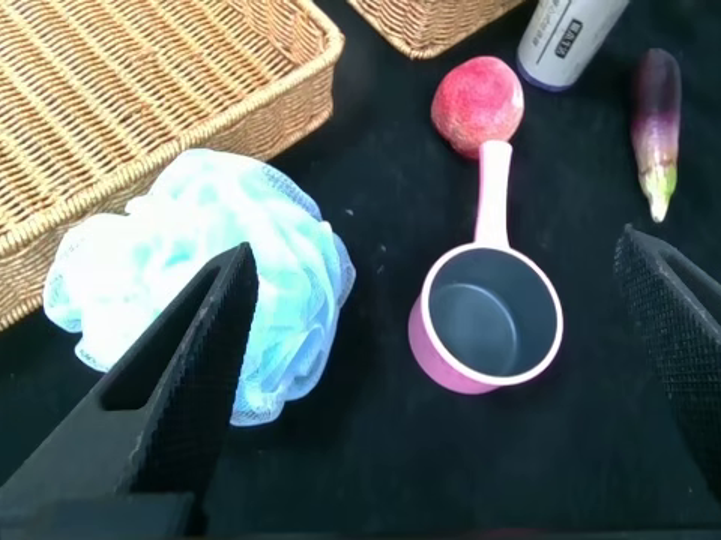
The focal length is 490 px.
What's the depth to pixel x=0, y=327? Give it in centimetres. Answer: 29.0 cm
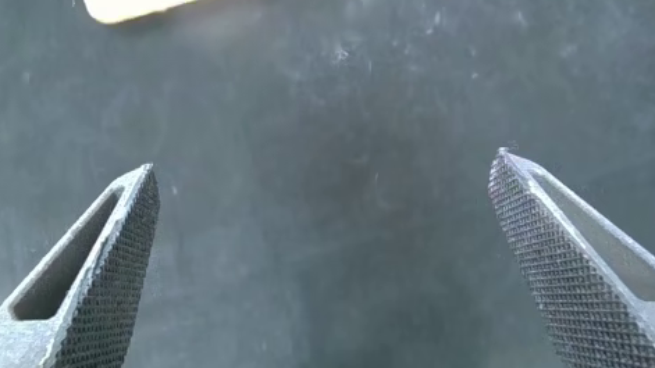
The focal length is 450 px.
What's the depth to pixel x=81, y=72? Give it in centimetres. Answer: 42.2 cm
